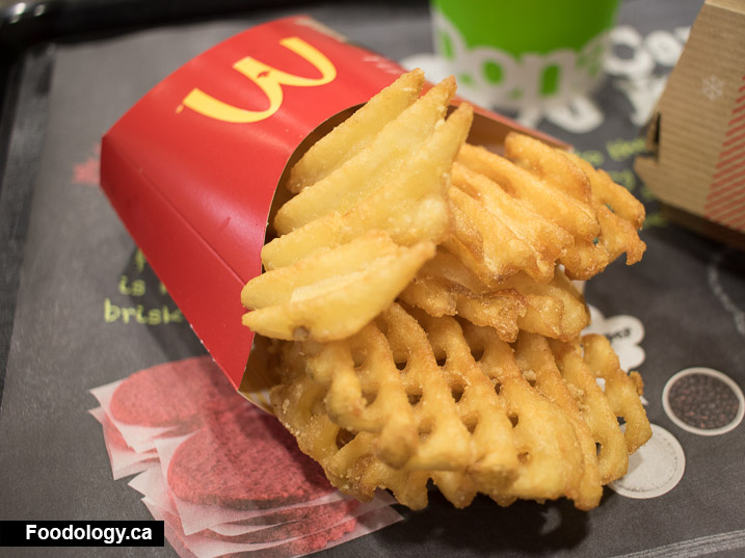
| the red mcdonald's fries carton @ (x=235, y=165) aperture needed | 9.5 cm |
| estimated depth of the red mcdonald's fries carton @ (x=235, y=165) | 31.8 cm |
